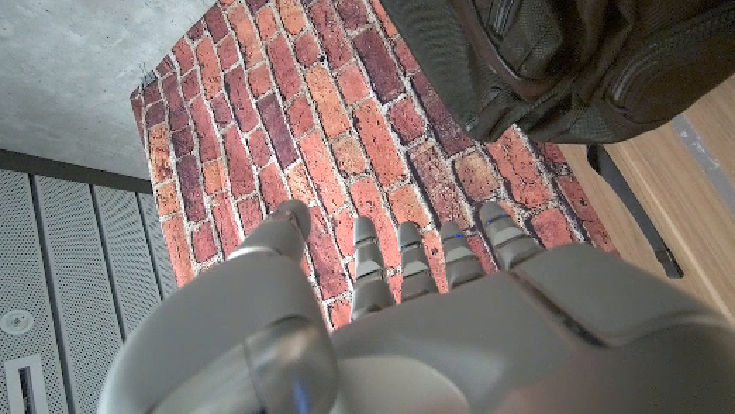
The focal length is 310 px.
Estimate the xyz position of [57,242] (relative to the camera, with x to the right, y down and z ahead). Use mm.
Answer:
(-1160, 126, 1189)

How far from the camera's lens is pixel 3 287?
1012 millimetres

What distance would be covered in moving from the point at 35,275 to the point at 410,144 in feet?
4.447

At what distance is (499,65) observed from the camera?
22.3cm

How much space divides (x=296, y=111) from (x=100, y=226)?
117.3 centimetres

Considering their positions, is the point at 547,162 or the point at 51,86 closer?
the point at 547,162

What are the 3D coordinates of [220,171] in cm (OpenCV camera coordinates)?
(-36.9, -8.2, 79.8)

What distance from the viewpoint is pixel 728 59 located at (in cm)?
13.8

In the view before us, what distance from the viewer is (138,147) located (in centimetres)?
143.8

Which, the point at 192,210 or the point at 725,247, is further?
the point at 192,210

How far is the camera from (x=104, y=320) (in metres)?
1.207

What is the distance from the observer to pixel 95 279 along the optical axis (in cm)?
124.0

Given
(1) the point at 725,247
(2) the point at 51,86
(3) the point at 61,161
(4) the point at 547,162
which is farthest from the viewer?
(3) the point at 61,161

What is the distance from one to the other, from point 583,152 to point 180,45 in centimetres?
106.3

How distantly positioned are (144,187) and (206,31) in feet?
3.430

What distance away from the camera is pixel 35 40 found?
0.920 metres

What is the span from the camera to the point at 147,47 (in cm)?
106.5

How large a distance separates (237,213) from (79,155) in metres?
1.097

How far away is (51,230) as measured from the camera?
3.913ft

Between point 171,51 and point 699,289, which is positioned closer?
point 699,289

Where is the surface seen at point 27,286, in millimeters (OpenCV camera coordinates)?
(-1139, 247, 1063)

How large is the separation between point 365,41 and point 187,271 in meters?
0.638

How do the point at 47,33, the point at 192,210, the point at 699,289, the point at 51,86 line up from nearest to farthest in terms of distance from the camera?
the point at 699,289 → the point at 192,210 → the point at 47,33 → the point at 51,86
